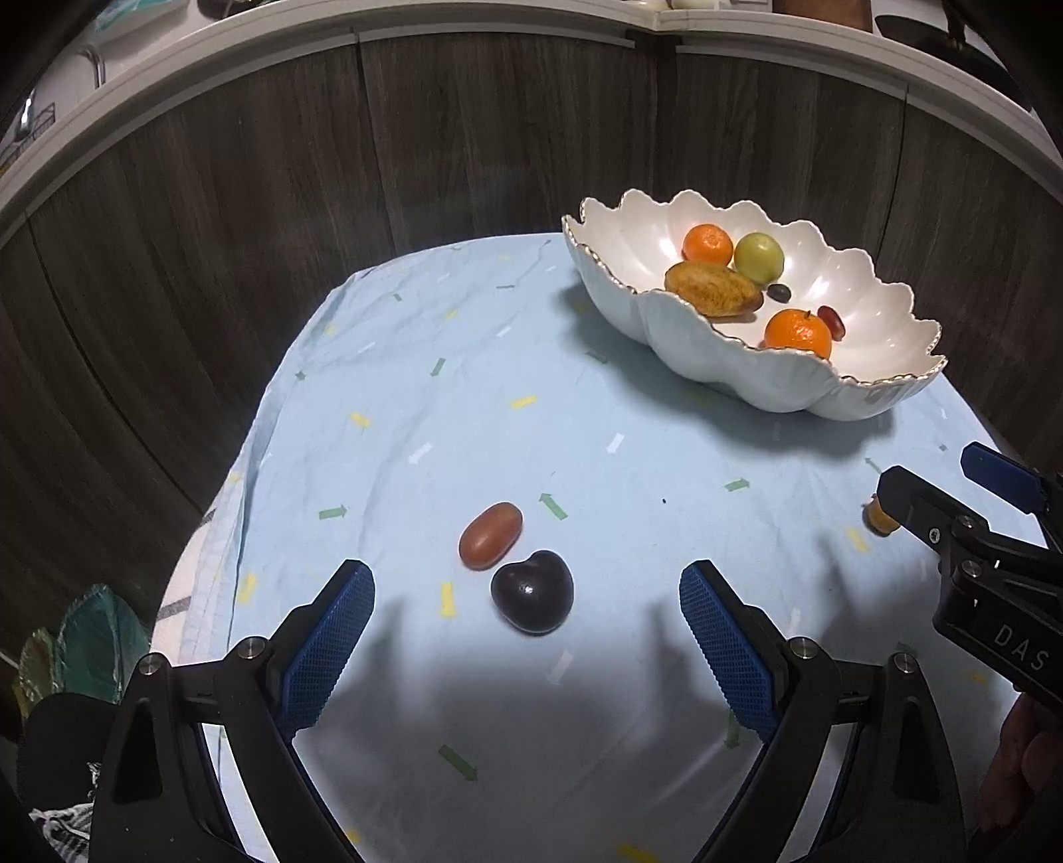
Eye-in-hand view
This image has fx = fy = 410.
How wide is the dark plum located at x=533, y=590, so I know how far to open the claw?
Close to 2.8 centimetres.

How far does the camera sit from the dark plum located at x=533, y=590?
13.0 centimetres or so.

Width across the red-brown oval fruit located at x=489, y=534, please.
I'd estimate 1.8 centimetres.

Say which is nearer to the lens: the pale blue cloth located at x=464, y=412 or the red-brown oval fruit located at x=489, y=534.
The closer one is the red-brown oval fruit.

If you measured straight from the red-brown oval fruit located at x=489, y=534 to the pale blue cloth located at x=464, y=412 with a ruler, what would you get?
My estimate is 8.5 centimetres.

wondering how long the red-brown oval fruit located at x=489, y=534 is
It measures roughly 3.1 centimetres.

